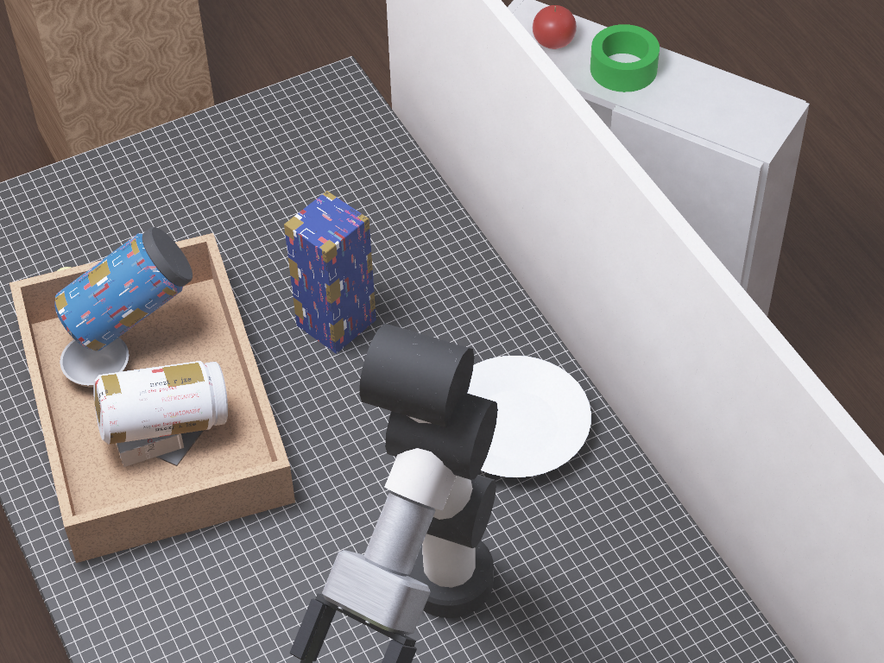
Guess how far the point at [672, 566] is from the lens. In feet, please. A rough figure will do. Tell me briefly.

The point at [672, 566] sits about 7 ft away.

From this vantage point, how far off is the box at [331, 271] in feet? A rough figure will do. Tell me briefly.

7 ft, roughly.

What distance is the plate at [531, 414] from the camera at in feet? A rough figure will do. Tell me briefly.

7 ft from the camera.

How far does the jar at [160, 401] lie from the point of view of this shot in feet? A rough figure will do. Tell me briefly.

7 ft or so.

Where along the depth axis is the point at [269, 422], counting from the camera in feet? A rough figure will do. Tell me briefly.

Roughly 7 ft from the viewpoint.

quick check: the point at [473, 512] or the point at [498, 58] closer to cam? Tell me briefly.

The point at [473, 512] sits closer.

How far does the point at [181, 356] lie from the point of view of this shot in feet? A rough figure will do. Tell me briefly.

Approximately 7 ft.

